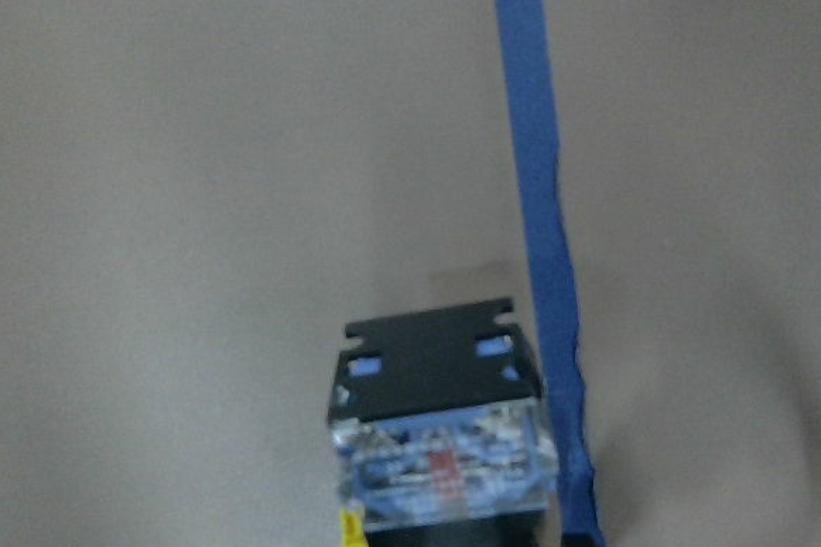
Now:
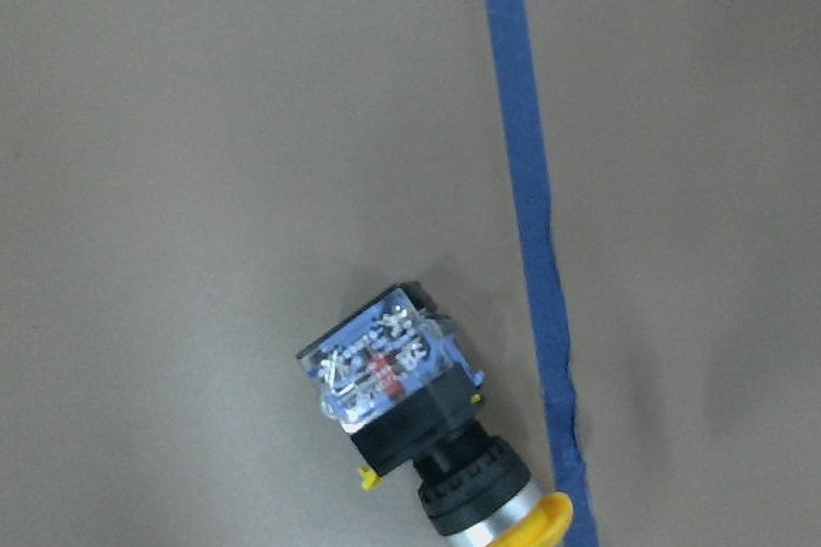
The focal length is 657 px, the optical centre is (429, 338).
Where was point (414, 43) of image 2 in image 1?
out of view
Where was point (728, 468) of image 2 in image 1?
[766, 477]
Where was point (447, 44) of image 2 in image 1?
out of view
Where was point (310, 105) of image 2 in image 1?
[256, 27]
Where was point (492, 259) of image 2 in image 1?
[483, 221]
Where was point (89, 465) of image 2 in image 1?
[8, 465]
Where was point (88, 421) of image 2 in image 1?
[4, 415]
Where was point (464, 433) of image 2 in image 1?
moved
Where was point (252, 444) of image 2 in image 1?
[196, 443]
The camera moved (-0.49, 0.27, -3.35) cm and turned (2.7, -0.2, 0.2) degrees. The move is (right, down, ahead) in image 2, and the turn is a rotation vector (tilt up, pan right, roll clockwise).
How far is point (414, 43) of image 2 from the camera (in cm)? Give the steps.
In image 1: out of view, so can't triangulate
Estimated depth ~ 17.6 cm
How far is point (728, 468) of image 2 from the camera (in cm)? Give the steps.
In image 1: (766, 477)
Lens distortion: small
Without the rotation = (766, 477) rotated by (-2.7, 0.2, -0.2) degrees = (773, 509)
Disparity in x = 773 - 728 = 45 px
Pixels from centre = 773 - 429 = 344 px
Depth = (focal length * move right - pixels from centre * move ahead) / disparity = (657 * (-0.49) - 344 * (-3.35)) / 45 = (-321.93 - (-1152.4)) / 45 = 830.47 / 45 = 18.5 cm
